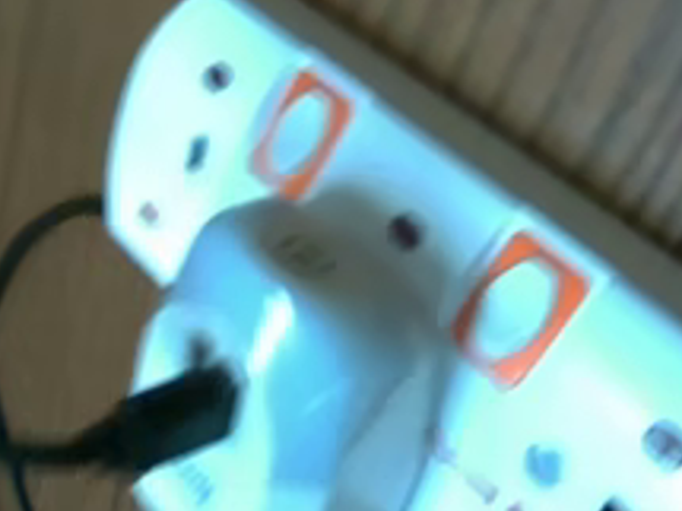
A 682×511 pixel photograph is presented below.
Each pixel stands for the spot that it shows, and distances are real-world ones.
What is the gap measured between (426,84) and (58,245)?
0.521ft

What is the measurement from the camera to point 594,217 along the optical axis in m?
0.18

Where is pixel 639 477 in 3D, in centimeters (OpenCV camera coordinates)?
(4.4, 3.3, 15.6)

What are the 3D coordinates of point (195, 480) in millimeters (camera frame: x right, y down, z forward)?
(-26, 40, 179)

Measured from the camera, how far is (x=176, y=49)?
21.6cm

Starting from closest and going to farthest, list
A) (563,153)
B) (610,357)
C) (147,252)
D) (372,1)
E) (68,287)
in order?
1. (610,357)
2. (563,153)
3. (372,1)
4. (147,252)
5. (68,287)

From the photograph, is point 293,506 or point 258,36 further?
point 258,36

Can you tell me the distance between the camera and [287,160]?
0.650 feet

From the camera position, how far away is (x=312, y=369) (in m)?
0.16

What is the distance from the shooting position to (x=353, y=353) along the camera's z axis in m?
0.16

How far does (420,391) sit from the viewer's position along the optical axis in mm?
166

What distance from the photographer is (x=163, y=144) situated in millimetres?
224

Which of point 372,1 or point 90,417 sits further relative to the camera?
point 90,417

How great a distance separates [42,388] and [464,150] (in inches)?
8.48

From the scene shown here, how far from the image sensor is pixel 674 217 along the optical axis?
0.17 meters

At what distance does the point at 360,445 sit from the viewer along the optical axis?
0.535ft

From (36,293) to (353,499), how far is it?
0.20m

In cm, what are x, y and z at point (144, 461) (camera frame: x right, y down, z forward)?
(-3.1, 3.2, 15.6)

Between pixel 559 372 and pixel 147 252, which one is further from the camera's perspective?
pixel 147 252

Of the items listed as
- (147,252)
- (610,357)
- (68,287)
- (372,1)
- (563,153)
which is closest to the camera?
(610,357)

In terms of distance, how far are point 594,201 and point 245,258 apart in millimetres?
63

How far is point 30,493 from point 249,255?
24.7cm

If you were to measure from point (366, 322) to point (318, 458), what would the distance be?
0.02m
